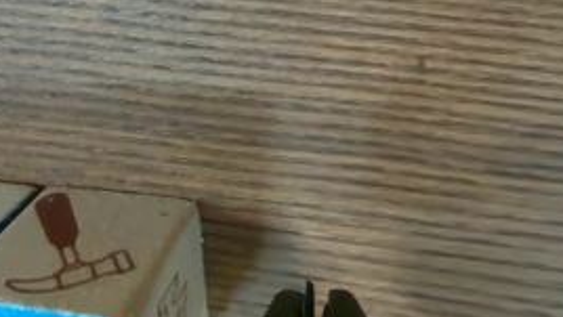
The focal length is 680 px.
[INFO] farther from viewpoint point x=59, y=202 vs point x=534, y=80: point x=59, y=202
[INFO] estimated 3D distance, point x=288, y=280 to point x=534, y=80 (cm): 5.6
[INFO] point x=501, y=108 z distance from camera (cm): 10.1
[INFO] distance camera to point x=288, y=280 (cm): 12.6
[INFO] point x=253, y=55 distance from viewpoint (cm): 10.5
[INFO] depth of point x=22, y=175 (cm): 12.8
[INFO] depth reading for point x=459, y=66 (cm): 9.9
